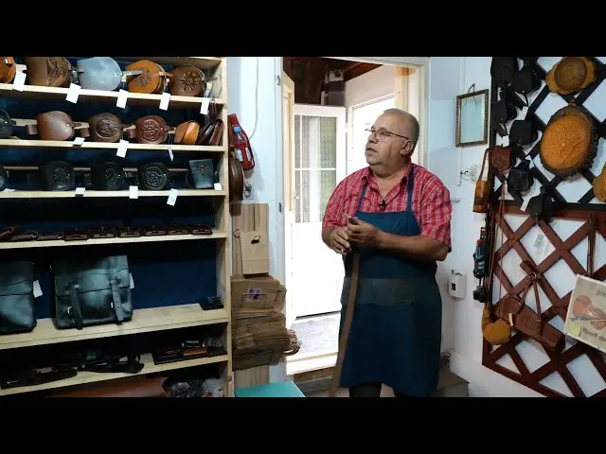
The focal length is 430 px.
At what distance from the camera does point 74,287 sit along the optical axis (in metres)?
1.96

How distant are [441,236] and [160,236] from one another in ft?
4.12

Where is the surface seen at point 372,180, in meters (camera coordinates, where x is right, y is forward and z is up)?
(0.27, 1.70, 0.18)

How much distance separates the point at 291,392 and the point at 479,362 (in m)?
1.23

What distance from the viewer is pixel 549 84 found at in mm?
2152

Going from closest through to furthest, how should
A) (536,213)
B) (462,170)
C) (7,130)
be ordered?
(7,130)
(536,213)
(462,170)

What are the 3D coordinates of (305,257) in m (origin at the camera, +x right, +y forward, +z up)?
(0.02, 3.97, -0.28)

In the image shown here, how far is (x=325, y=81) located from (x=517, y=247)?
2.61m

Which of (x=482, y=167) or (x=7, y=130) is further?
(x=482, y=167)

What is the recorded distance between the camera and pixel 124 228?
6.72ft

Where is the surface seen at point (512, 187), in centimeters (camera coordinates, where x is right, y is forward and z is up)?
(116, 238, 22)

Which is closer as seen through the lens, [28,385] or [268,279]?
[28,385]

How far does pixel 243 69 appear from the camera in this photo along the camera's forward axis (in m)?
2.40

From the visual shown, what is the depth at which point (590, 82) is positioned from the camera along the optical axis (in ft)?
6.43

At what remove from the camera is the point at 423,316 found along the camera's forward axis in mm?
1621

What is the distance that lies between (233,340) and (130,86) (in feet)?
4.41

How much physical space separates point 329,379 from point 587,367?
60.5 inches

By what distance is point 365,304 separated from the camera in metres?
1.62

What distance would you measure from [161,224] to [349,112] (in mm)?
2571

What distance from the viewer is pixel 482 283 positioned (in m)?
2.66

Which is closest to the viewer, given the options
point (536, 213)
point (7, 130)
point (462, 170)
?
point (7, 130)

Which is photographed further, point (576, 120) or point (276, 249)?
point (276, 249)

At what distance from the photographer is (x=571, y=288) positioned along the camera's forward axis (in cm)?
213
